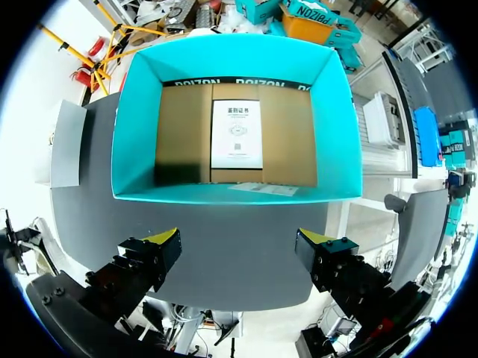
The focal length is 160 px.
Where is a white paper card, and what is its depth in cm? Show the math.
Position in the image: (236, 143)
Endpoints: (211, 134), (261, 134)
Span in pixels = 261 - 211 = 50 px
Real span ≈ 11.2 cm
Depth = focal length * real span / span in pixels = 160 * 11.2 / 50 = 35.8 cm
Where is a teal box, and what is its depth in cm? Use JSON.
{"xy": [157, 67], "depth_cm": 25.2}
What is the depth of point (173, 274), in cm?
35.1
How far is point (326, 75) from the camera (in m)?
0.24
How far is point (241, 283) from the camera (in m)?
0.35
